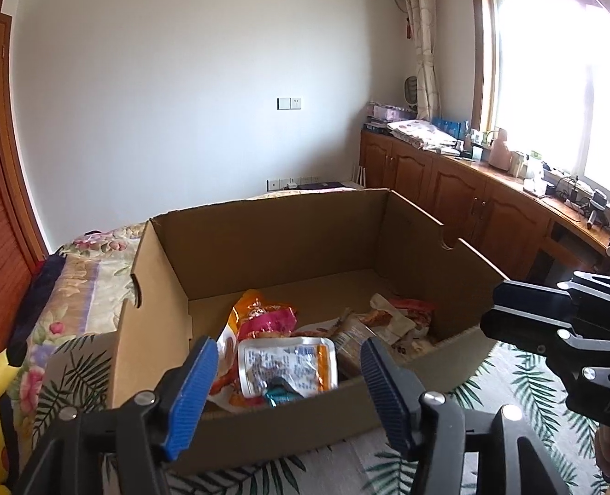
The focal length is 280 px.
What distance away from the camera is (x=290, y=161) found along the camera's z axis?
6.575 feet

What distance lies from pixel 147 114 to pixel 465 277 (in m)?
1.862

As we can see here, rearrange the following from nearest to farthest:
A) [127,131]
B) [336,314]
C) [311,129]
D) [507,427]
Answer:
[507,427], [336,314], [127,131], [311,129]

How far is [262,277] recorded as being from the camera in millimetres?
364

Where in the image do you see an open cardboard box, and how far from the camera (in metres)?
(275,250), 0.350 metres

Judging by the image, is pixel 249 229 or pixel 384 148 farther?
pixel 384 148

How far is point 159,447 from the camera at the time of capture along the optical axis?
4.9 centimetres

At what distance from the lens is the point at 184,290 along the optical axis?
33.3 cm

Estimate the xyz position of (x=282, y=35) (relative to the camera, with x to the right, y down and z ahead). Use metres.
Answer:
(-0.126, -1.425, 1.495)

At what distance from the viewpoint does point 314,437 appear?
0.168 m

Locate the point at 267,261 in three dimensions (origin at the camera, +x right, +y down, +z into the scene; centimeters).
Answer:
(-4.7, 1.7, 35.4)

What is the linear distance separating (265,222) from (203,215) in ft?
0.236

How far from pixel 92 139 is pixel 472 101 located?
2.457 meters

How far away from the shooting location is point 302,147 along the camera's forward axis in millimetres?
1982

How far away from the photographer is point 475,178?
1223mm

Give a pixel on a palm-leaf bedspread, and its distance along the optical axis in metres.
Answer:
(294, 493), 0.158 metres

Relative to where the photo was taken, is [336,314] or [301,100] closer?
[336,314]

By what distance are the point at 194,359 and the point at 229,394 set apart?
15.7 centimetres

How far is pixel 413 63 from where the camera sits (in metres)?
1.867
